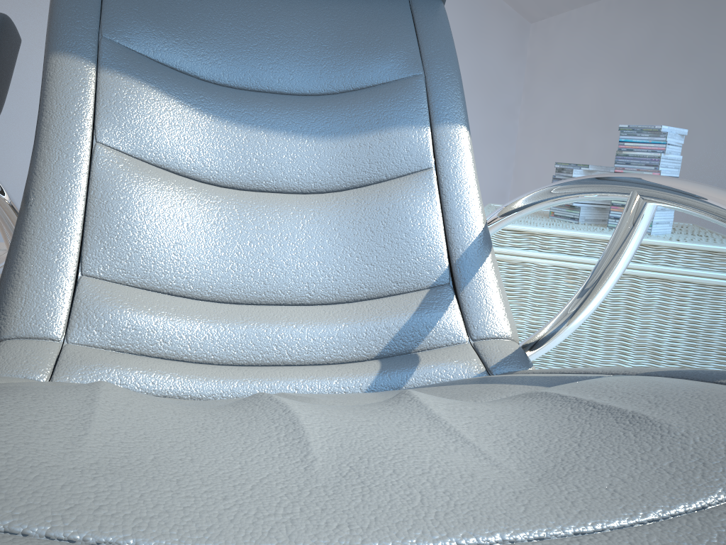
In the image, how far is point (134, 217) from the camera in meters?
0.86

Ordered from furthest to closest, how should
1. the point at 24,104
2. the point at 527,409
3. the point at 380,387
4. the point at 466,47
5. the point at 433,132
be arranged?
1. the point at 466,47
2. the point at 24,104
3. the point at 433,132
4. the point at 380,387
5. the point at 527,409

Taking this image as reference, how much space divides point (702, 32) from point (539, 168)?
1260 millimetres

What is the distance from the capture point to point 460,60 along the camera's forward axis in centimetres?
375

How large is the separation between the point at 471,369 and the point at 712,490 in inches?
21.0

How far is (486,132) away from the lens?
3.89 m

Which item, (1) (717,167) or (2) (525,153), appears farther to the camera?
(2) (525,153)

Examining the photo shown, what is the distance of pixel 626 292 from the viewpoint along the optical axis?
163cm

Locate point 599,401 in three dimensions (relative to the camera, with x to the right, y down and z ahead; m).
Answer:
(0.16, 0.09, 0.43)

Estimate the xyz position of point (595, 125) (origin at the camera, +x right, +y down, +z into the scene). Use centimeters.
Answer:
(117, -74, 318)

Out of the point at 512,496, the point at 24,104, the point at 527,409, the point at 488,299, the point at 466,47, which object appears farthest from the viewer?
the point at 466,47

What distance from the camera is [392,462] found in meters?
0.34

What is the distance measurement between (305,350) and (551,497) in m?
0.57

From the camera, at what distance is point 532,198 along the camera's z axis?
0.93 metres

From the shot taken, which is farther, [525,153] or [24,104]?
[525,153]

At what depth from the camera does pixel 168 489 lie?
276 millimetres

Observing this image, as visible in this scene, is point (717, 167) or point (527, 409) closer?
point (527, 409)

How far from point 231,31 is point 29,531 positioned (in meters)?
1.01

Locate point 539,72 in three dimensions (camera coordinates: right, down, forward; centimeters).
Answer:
(104, -118, 371)

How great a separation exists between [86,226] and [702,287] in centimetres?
144

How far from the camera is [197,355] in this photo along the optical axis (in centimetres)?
81

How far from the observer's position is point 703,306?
1584 mm

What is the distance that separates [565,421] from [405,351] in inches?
18.5
